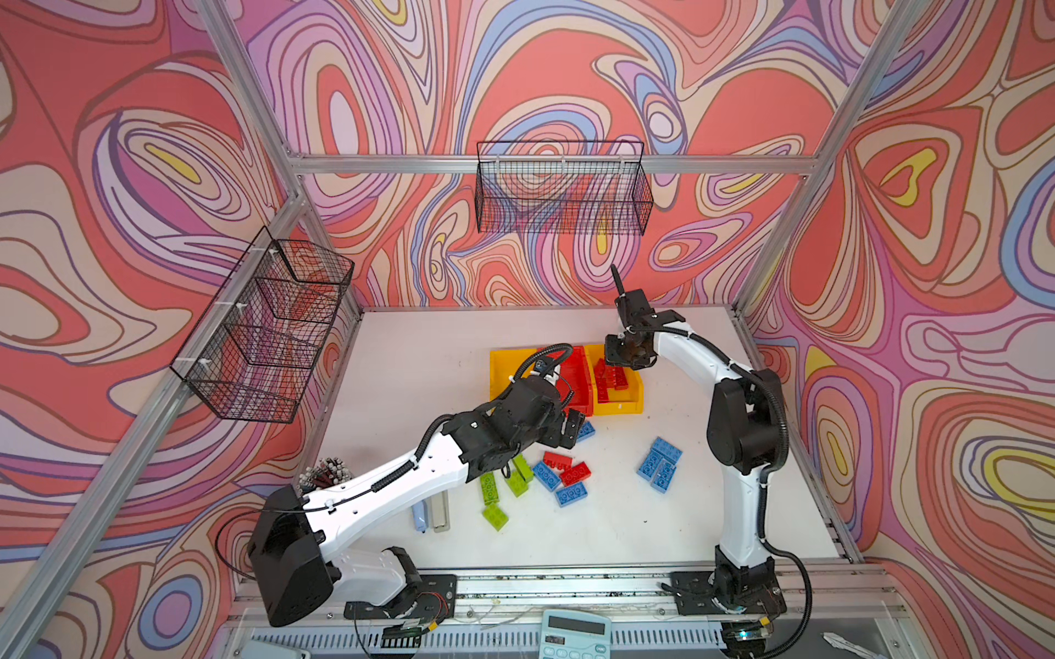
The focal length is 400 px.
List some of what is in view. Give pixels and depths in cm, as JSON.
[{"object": "blue lego brick", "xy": [662, 478], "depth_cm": 88.3}, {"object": "green lego brick", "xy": [498, 519], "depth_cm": 83.2}, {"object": "blue lego brick", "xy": [650, 464], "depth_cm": 90.0}, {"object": "blue lego brick", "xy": [662, 449], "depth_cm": 92.6}]
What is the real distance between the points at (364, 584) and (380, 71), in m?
0.92
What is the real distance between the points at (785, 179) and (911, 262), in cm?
37.7
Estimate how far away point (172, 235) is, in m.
0.64
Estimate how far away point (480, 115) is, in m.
0.88
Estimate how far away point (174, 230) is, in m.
0.64
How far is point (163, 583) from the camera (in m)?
0.60
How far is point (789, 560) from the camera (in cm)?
68.4
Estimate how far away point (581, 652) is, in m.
0.67
